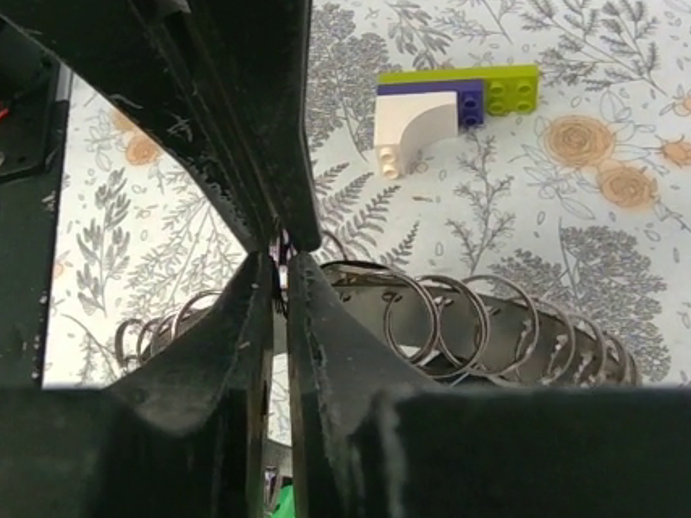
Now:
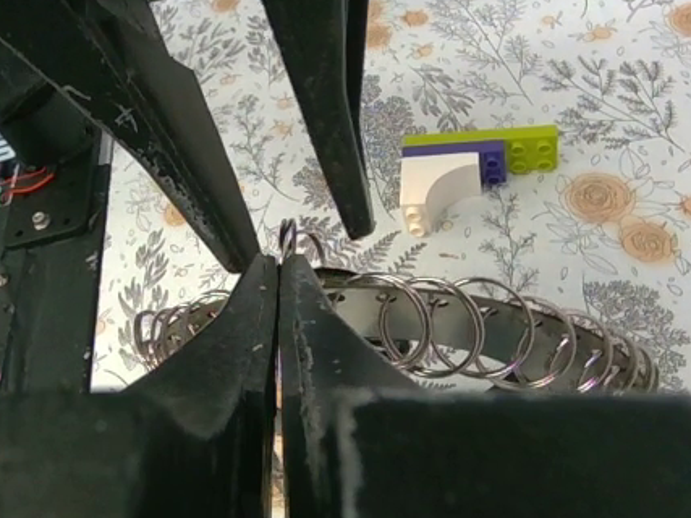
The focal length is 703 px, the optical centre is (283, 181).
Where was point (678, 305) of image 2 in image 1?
[656, 251]
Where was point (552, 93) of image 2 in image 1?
[533, 32]
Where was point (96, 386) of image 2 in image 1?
[53, 333]
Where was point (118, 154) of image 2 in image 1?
[78, 89]
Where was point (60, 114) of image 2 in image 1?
[15, 46]
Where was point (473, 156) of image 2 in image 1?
[450, 95]
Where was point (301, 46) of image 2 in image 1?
moved
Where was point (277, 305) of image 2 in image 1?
on the gripper
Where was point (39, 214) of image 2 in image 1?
out of view
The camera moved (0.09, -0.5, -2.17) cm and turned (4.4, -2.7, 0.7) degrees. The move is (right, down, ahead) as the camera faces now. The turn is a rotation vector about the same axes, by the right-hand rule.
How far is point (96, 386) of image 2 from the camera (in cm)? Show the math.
Match in image 1: (53, 333)
Lens distortion: small
With the camera's turn undone = (53, 333) rotated by (-4.4, 2.7, -0.7) degrees = (87, 391)
Disparity in x = 87 - 96 = -9 px, too small to triangulate
Estimated depth ≈ 44.0 cm
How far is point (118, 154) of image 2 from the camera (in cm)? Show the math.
Match in image 1: (78, 89)
Lens distortion: small
With the camera's turn undone = (78, 89) rotated by (-4.4, 2.7, -0.7) degrees = (114, 147)
Disparity in y = 147 - 154 = -7 px, too small to triangulate
Estimated depth ≈ 58.1 cm
